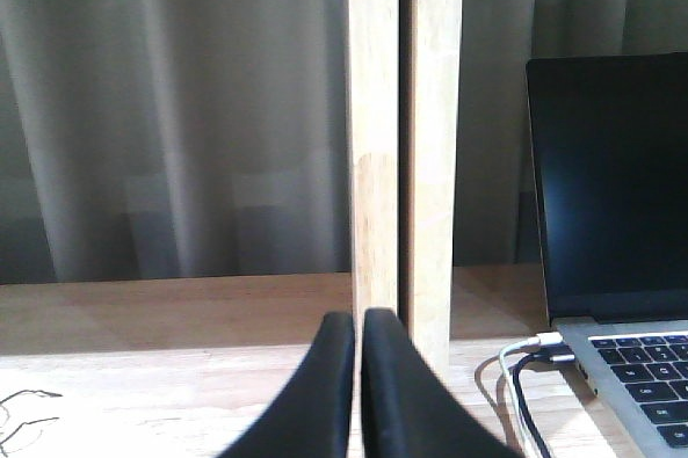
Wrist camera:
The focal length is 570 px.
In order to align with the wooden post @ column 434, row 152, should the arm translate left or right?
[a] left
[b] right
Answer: [b] right
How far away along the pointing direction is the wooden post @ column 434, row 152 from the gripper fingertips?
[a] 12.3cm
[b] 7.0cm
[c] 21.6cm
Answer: [a] 12.3cm
